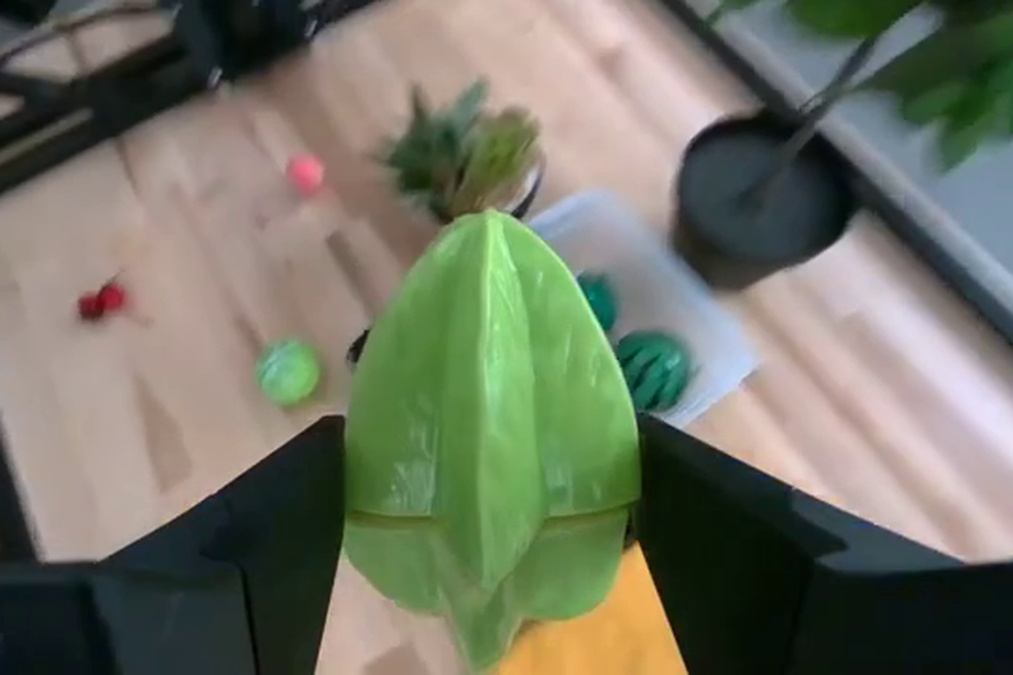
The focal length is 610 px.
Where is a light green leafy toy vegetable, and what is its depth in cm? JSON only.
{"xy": [492, 462], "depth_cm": 8.6}
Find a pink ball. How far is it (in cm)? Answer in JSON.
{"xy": [304, 167], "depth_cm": 55.1}
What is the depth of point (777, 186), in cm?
43.3
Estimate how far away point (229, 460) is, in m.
0.49
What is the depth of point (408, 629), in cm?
43.5
